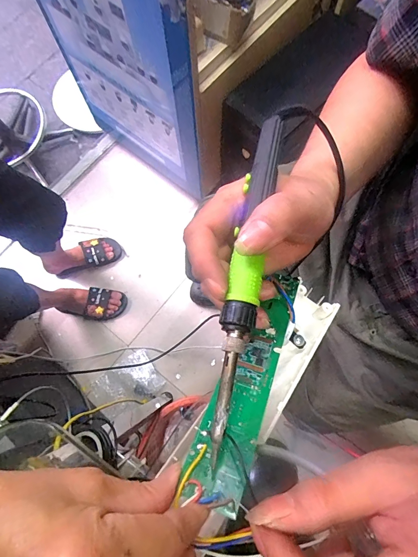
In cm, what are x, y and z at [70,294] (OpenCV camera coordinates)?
(-44.3, 5.2, 104.5)

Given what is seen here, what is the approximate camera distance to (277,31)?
79.4 centimetres

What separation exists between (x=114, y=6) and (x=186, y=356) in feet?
2.96

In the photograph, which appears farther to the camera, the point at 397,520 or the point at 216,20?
the point at 216,20

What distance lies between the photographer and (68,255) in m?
1.08

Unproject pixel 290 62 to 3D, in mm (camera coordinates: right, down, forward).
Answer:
(223, -595, 902)

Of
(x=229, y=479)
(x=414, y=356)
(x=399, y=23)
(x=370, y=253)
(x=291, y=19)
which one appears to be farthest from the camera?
(x=291, y=19)

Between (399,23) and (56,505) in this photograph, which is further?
(399,23)

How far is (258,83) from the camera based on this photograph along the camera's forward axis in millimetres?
855

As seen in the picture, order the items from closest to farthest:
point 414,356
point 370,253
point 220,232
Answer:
point 220,232
point 370,253
point 414,356

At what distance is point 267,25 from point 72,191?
2.977ft

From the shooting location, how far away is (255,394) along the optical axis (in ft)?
0.69

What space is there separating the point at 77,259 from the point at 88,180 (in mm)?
410

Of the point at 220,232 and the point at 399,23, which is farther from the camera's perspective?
the point at 399,23

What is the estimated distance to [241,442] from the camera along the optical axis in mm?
190

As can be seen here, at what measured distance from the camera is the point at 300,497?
0.15m

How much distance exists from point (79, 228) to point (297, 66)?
0.91 metres

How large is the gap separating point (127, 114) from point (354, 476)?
1.14 meters

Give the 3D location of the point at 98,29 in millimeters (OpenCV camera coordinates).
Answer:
(-270, -607, 798)

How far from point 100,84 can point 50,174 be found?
2.154 ft

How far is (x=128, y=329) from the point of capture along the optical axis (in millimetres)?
1103

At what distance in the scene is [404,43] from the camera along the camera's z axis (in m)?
0.30

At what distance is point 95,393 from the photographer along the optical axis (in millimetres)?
1032
